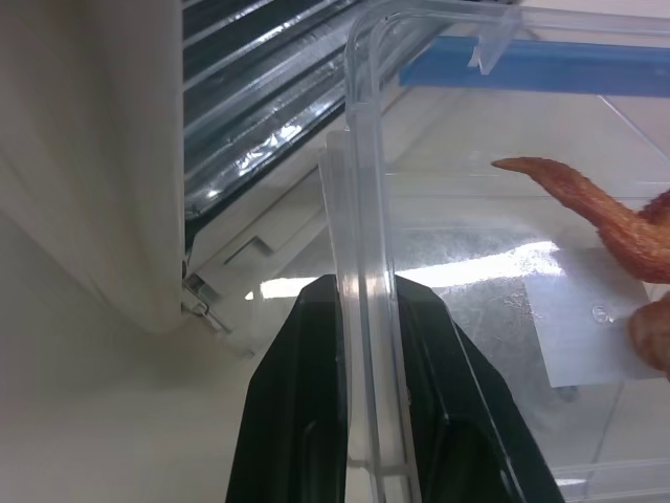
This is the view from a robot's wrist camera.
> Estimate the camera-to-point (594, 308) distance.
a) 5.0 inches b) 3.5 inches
a
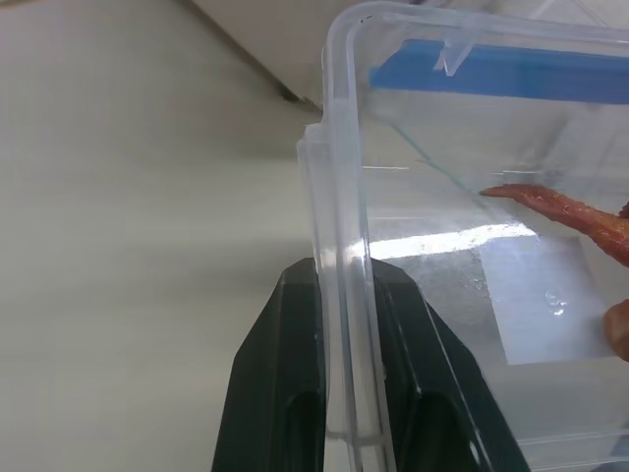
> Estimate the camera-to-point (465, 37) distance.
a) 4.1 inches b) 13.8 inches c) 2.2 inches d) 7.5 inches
a
